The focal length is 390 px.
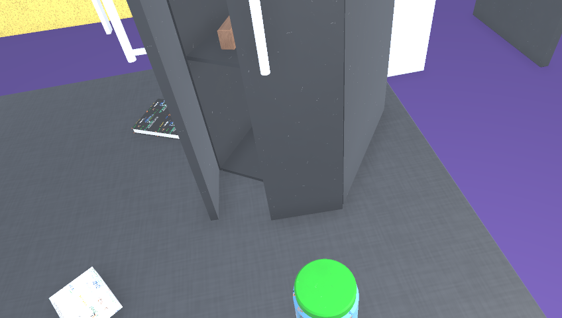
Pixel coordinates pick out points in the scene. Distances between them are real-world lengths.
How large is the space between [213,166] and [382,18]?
38.8 centimetres

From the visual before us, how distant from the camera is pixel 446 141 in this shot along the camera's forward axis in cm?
167.0

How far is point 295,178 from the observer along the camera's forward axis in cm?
60.6

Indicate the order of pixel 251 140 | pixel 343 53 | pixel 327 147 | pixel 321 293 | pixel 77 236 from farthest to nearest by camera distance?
pixel 251 140
pixel 77 236
pixel 327 147
pixel 343 53
pixel 321 293

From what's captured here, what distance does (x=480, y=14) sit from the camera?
7.829 feet

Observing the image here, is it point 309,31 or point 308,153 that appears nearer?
point 309,31

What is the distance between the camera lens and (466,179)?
150.5cm

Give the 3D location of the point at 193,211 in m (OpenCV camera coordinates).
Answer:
(-0.160, 0.097, 0.709)

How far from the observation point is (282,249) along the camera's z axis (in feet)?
2.070

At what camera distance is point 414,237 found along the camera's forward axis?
0.621 m

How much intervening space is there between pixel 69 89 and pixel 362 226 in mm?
897

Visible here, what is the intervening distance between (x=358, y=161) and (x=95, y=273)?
0.485 m

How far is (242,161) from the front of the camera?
780 millimetres

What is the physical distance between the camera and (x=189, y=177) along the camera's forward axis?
2.541ft

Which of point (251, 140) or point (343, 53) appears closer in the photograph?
point (343, 53)

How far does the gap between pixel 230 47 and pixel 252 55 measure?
0.517 ft

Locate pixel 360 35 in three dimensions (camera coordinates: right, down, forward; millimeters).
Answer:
(109, -169, 528)

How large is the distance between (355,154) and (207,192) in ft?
0.871

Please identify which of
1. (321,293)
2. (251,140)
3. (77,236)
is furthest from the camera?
(251,140)

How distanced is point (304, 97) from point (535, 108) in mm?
1699

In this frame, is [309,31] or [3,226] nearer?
[309,31]

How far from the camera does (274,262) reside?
0.616m

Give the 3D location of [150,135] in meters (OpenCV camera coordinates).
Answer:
(-0.301, -0.054, 0.886)
